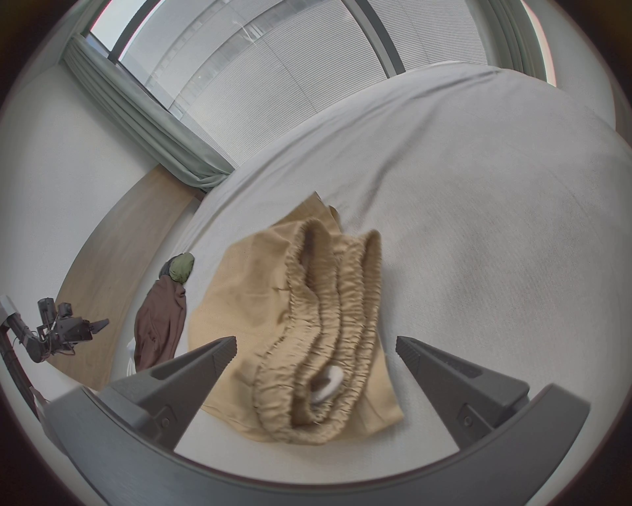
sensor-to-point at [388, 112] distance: 12.7 in
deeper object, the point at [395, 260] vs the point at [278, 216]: The point at [278, 216]
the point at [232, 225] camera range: 16.6 in
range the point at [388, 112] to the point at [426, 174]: 11.8 in
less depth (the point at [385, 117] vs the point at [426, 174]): The point at [426, 174]
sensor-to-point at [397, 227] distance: 6.1 in
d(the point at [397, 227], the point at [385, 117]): 13.2 in
